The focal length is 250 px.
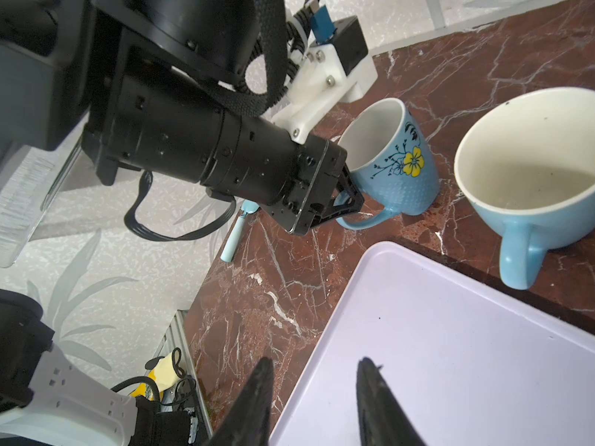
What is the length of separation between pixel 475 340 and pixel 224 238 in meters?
0.649

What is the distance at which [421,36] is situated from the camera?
420 millimetres

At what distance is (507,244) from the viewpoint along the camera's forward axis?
0.487 feet

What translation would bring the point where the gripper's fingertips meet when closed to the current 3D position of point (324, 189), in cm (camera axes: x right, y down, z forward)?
(1.5, -7.3, 7.8)

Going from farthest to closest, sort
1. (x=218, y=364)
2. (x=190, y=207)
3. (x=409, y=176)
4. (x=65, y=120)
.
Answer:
(x=190, y=207), (x=218, y=364), (x=409, y=176), (x=65, y=120)

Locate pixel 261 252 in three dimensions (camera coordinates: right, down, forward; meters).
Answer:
(-0.074, 0.058, 0.526)

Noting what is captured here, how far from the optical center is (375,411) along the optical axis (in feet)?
0.215

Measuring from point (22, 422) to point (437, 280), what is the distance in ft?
1.378

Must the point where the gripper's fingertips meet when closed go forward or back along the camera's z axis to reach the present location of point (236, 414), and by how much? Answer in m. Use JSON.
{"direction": "back", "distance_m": 0.027}

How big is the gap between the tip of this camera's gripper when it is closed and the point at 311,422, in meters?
0.274

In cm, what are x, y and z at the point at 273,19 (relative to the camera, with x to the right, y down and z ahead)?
(-1.0, -8.2, 11.0)

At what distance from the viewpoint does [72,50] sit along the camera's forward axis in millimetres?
107

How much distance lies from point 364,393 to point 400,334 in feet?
0.721

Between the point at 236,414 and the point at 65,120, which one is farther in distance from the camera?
the point at 65,120

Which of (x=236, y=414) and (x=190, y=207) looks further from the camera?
(x=190, y=207)

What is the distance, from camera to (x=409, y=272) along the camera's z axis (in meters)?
0.279

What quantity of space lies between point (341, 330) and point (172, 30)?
12.31 inches

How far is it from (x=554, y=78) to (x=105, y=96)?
385 mm

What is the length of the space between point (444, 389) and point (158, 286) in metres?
0.688

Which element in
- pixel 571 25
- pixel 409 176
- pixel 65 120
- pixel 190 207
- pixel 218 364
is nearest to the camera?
pixel 65 120

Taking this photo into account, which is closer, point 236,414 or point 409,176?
point 236,414

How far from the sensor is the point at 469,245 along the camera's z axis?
0.810 ft

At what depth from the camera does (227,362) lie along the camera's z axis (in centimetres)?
47.5

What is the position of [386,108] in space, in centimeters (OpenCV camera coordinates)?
(9.1, -10.9, 25.0)

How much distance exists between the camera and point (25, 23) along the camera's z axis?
0.104 m

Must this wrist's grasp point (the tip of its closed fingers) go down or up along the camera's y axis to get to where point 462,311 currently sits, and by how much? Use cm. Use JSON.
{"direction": "down", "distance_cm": 2.7}

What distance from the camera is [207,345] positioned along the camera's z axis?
0.549m
